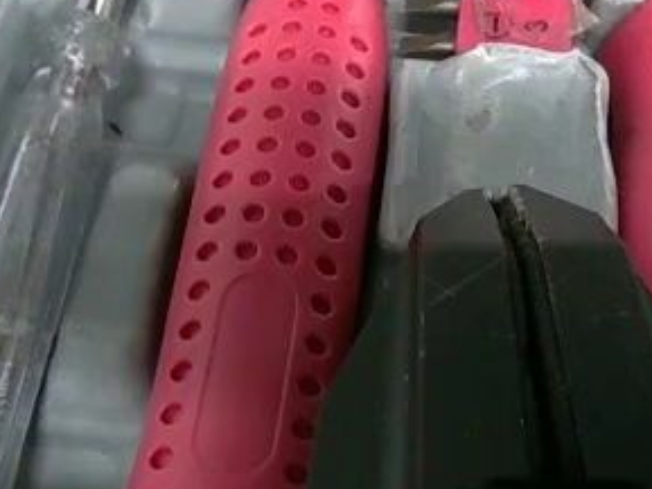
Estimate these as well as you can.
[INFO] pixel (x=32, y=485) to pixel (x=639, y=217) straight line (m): 0.074
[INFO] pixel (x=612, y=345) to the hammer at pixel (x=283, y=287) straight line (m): 0.042
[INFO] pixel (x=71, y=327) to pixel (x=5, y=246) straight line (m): 0.014
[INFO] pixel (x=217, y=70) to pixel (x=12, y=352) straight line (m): 0.046
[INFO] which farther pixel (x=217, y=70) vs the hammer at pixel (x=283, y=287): pixel (x=217, y=70)
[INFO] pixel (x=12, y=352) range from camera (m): 0.097
